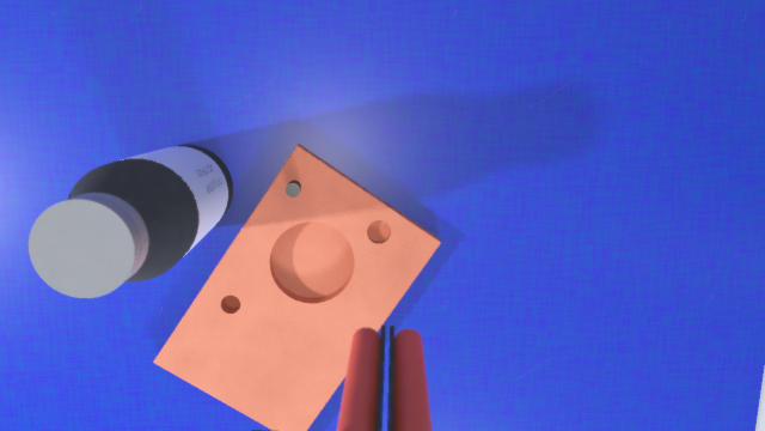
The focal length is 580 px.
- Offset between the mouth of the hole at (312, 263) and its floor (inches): 0.3 inches
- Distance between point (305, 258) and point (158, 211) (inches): 4.6 inches
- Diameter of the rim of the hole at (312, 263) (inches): 1.7 inches
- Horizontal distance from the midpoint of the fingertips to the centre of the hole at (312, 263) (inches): 1.4 inches
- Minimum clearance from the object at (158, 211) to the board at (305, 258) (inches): 0.4 inches
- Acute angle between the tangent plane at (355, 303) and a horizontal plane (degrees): 0°
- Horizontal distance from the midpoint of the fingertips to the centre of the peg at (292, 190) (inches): 1.4 inches
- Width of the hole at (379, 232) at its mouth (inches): 0.5 inches
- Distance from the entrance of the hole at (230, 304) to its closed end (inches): 0.4 inches
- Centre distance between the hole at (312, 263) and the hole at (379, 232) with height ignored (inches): 1.5 inches
